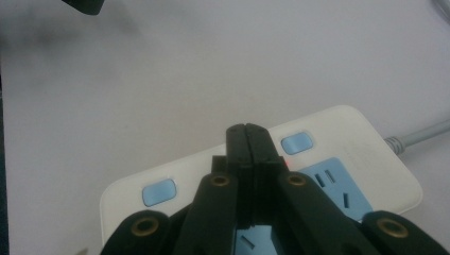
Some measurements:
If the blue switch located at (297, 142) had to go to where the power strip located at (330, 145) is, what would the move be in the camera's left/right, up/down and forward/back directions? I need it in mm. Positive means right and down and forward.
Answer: (19, 1, -1)
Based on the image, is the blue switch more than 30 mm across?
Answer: no
